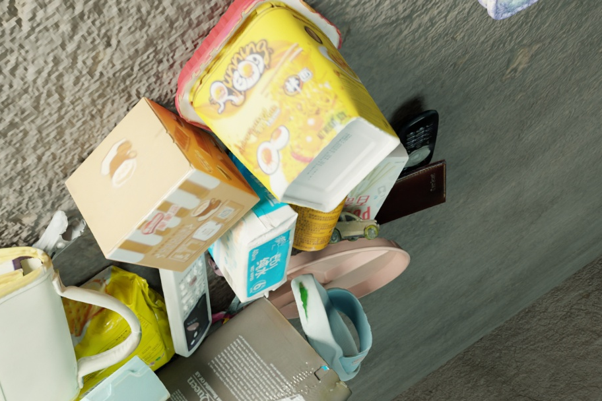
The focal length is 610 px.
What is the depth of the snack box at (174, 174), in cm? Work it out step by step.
Endpoints: (98, 245), (212, 137)
Physical size ~ 12.0 cm
Size in pixels = sqrt((212 - 98)**2 + (245 - 137)**2) = 157 px
Depth = focal length * physical size / size in pixels = 610 * 12.0 / 157 = 46.6 cm
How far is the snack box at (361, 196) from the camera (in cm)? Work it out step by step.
Endpoints: (296, 224), (407, 160)
Physical size ~ 14.5 cm
Size in pixels = sqrt((407 - 296)**2 + (224 - 160)**2) = 128 px
Depth = focal length * physical size / size in pixels = 610 * 14.5 / 128 = 69.1 cm
